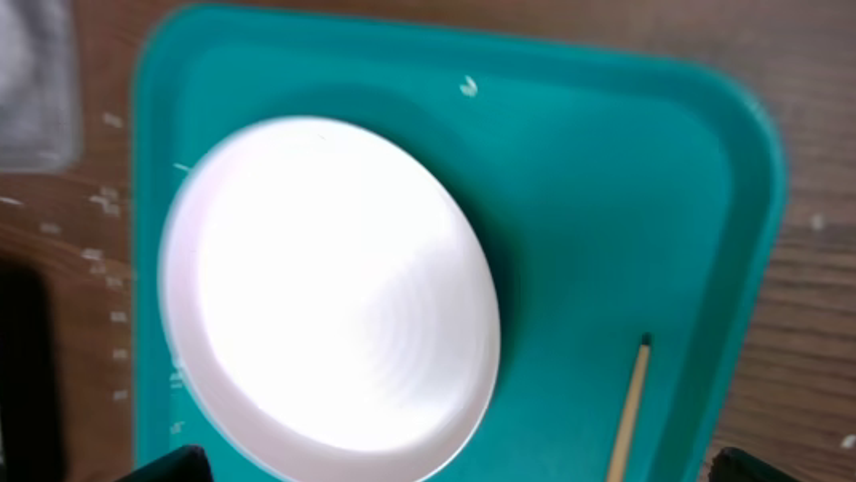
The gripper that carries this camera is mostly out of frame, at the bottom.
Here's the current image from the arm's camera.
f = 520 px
Prompt: How far does the TCP still need to travel forward to reach the level of the teal tray at <602, 158>?
(A) 31 cm (B) 14 cm
Response: (B)

Prompt: How much approach distance remains between the fingertips and the wooden chopstick at <628, 422>?
(A) 11 cm (B) 7 cm
Response: (A)

Prompt: What's the planar correction from the current tool axis to the teal tray at <602, 158>?
(A) right by 6 cm, then up by 3 cm (B) left by 6 cm, then down by 3 cm (C) left by 6 cm, then up by 3 cm (D) right by 6 cm, then down by 3 cm
Response: (A)

